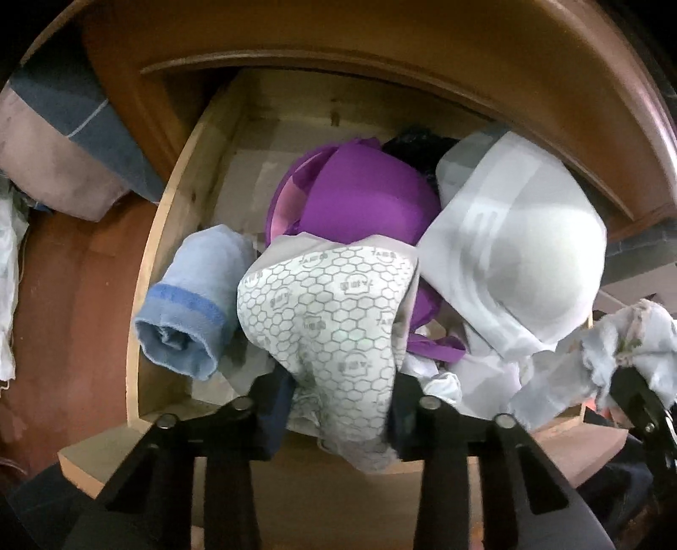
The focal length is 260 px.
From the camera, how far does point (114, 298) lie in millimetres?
412

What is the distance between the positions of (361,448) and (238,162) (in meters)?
0.252

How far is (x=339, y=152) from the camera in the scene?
146mm

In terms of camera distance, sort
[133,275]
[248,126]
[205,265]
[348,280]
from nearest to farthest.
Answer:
[348,280] → [205,265] → [248,126] → [133,275]

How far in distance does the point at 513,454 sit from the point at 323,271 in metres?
0.095

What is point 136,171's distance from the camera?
0.144 meters

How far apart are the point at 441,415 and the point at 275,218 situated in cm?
15.7

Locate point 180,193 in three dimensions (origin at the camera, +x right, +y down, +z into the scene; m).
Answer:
(-0.104, -0.062, 0.141)

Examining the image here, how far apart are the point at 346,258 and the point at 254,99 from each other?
21.3cm

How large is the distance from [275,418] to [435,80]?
0.146m

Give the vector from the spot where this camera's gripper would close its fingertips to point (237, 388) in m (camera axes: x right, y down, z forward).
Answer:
(-0.076, 0.042, 0.046)

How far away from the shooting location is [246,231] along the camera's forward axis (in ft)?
0.704

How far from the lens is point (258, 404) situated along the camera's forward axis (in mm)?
79

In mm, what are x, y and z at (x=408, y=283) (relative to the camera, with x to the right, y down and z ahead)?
(30, -2, 107)

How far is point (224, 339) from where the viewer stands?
0.125 m

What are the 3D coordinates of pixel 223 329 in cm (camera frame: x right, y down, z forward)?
(-5.8, 2.2, 12.2)

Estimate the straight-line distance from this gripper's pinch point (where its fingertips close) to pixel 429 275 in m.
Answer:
0.075

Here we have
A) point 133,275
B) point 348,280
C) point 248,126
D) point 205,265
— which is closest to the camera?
point 348,280

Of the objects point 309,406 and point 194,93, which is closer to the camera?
point 309,406

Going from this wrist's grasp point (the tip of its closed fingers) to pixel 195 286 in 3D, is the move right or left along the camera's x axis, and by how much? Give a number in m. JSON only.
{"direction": "left", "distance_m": 0.070}

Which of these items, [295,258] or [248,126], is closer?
[295,258]

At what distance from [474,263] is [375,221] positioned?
0.067 m

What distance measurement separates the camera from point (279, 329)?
0.347 ft

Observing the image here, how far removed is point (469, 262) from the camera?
0.146 meters

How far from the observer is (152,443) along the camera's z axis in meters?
0.053

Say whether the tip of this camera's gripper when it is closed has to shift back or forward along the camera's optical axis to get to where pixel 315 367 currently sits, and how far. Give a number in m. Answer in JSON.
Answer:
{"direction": "back", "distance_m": 0.035}

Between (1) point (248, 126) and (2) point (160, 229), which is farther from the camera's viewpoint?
(1) point (248, 126)
